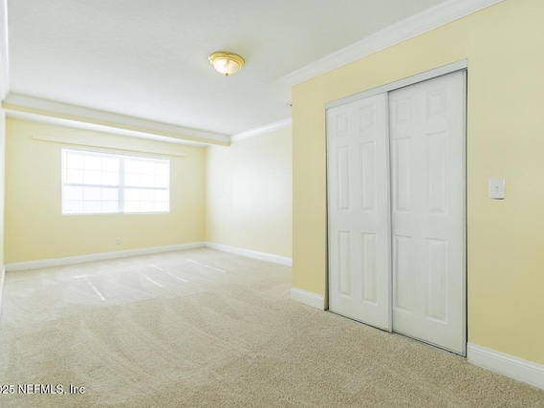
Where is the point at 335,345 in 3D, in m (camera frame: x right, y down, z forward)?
(0.50, 1.10, 2.16)

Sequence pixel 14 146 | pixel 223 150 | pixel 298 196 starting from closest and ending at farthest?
pixel 298 196, pixel 14 146, pixel 223 150

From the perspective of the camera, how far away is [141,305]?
3076 mm

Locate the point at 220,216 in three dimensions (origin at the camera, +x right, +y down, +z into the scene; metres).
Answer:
(-1.17, 0.28, 6.46)

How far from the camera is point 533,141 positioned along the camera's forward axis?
1651 mm

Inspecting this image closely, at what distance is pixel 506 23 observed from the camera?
1.75 m

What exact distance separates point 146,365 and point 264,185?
12.4 feet

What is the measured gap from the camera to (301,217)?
3.10m

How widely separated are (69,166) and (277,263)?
411cm

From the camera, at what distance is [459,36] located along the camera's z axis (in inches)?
77.1

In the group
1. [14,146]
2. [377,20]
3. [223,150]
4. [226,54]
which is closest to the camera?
[377,20]

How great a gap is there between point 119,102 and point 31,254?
2934mm

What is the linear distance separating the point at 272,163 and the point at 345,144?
8.57ft

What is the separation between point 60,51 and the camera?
273cm

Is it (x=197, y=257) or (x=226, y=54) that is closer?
(x=226, y=54)

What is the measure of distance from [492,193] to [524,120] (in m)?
0.48

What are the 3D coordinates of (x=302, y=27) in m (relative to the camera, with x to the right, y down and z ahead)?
(0.25, -1.45, 2.28)

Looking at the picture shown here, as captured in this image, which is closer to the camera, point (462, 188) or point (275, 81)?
point (462, 188)

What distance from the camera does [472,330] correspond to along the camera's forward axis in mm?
1889

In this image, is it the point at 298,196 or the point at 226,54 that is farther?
the point at 298,196

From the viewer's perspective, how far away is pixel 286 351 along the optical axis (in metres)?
2.09

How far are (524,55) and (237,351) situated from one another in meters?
2.78

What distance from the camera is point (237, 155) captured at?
600 centimetres
